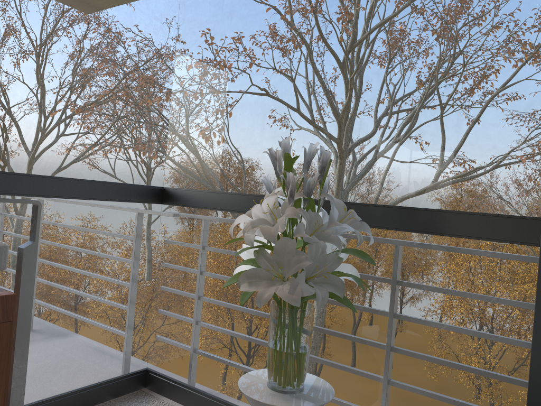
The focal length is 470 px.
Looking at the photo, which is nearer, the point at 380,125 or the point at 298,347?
the point at 298,347

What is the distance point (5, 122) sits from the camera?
4.08m

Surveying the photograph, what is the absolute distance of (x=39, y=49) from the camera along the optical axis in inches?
750

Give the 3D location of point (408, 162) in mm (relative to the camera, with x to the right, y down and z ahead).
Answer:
(4928, -1279, 16775)

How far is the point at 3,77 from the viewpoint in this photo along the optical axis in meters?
4.03

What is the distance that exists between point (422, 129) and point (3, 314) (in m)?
3.13

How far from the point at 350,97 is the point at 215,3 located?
7773 millimetres

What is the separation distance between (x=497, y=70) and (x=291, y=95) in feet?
35.2

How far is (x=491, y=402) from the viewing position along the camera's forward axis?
4302cm

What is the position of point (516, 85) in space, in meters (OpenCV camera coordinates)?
(1.77, -0.81, 3.36)

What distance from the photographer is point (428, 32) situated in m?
3.80

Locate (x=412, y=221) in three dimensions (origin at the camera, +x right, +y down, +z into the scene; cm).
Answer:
(52, 8, 173)

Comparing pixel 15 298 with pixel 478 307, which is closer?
pixel 15 298

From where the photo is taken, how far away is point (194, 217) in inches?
283

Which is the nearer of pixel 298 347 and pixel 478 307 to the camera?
pixel 298 347

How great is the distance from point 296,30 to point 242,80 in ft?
27.3

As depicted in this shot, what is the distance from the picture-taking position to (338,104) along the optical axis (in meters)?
4.16

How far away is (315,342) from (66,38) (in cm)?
1127

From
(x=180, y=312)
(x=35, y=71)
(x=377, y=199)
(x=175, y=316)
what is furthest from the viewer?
(x=180, y=312)

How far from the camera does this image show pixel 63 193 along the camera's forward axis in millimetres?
2058

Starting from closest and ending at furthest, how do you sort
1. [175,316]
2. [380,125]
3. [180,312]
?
[175,316] < [380,125] < [180,312]

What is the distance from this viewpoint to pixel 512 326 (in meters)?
43.0

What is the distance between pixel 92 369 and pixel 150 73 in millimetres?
4235
